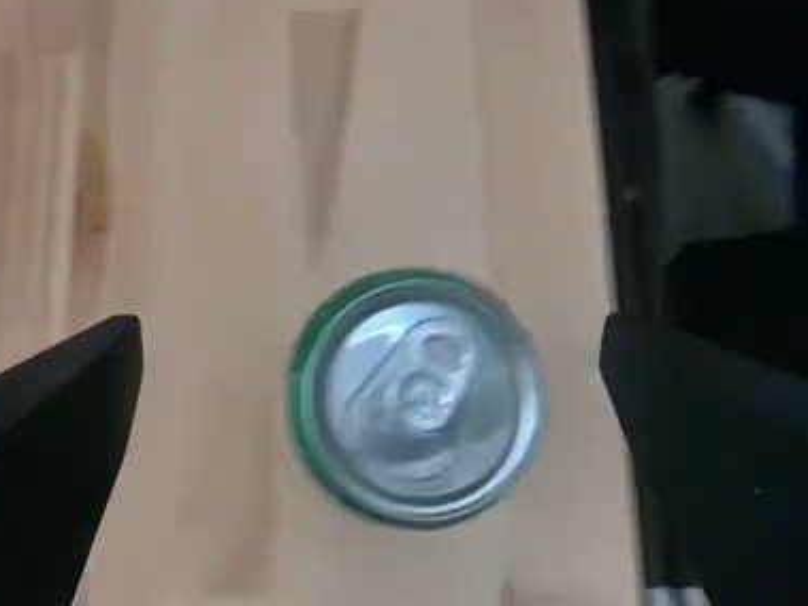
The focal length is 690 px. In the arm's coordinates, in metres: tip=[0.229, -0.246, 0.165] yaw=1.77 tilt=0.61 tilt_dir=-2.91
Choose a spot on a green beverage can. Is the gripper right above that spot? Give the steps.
Green beverage can: at (418, 397)
Spot straight below the gripper: (365, 370)
Gap right in the picture ≈ 0.013 m
Gap up in the picture ≈ -0.007 m
Picture right, in the arm's axes = (cos(yaw), sin(yaw)) = (cos(1.77), sin(1.77)) = (-0.198, 0.980)
Picture up, in the arm's axes = (-sin(yaw), cos(yaw)) = (-0.980, -0.198)
Move = gap right × picture right + gap up × picture up = 0.013 × (-0.198, 0.980) + (-0.007) × (-0.980, -0.198) = (0.004, 0.014) m
New position = tip + move = (0.229, -0.246) + (0.004, 0.014) = (0.233, -0.232) m
Length of the move = √(0.004² + 0.014²) = 0.015 m
Lined up (within 0.02 m)? 0.015 < 0.02, so yes
